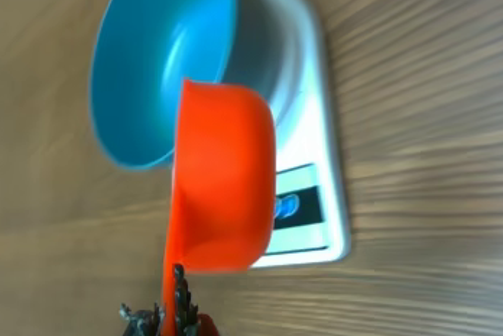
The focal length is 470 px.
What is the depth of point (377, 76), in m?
0.300
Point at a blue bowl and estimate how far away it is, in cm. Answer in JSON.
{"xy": [187, 28], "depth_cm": 38.4}
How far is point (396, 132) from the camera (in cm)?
28.4
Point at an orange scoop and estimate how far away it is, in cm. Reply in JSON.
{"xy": [223, 200], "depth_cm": 12.5}
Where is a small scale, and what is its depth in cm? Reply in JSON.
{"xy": [310, 239], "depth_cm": 30.1}
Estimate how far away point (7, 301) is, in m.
0.714
